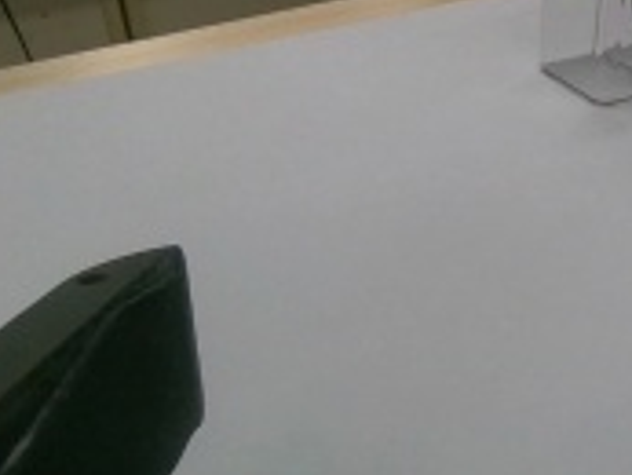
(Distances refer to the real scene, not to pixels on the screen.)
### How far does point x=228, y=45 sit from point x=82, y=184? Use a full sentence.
The vector from point x=82, y=184 to point x=228, y=45 has a length of 21 cm.

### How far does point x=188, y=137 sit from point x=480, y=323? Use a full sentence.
The vector from point x=480, y=323 to point x=188, y=137 has a length of 18 cm.

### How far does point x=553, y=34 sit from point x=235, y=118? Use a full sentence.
The vector from point x=235, y=118 to point x=553, y=34 has a length of 17 cm.

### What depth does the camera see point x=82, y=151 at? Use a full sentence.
The camera is separated from point x=82, y=151 by 38 cm.

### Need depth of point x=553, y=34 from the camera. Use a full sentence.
Relative to the camera, point x=553, y=34 sits at a depth of 40 cm.

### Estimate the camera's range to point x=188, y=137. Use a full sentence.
The z-distance from the camera to point x=188, y=137 is 39 cm.

